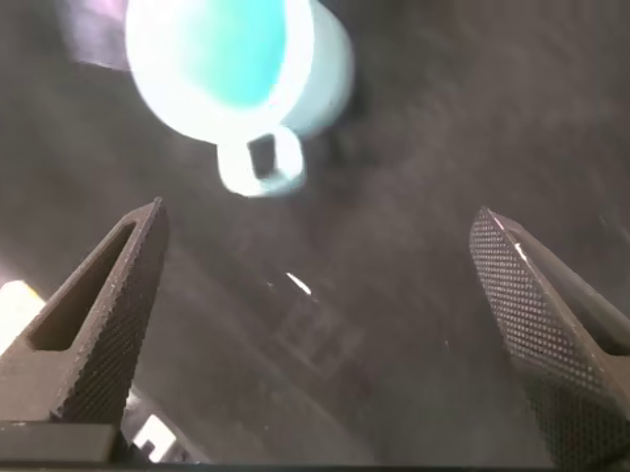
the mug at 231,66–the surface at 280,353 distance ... 0.20 m
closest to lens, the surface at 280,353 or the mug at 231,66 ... The mug at 231,66
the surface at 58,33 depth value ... 0.30 m
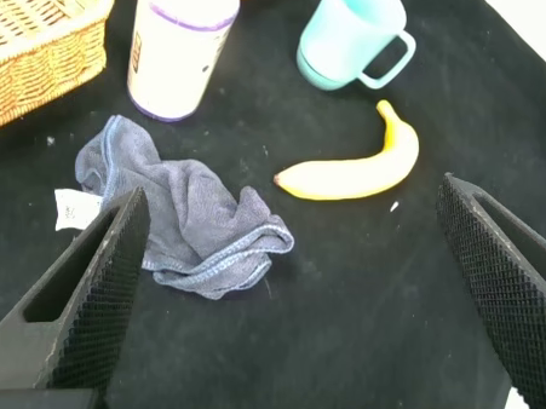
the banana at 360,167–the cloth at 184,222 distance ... 0.18 m
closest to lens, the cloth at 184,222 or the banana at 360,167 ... The cloth
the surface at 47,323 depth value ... 0.07 m
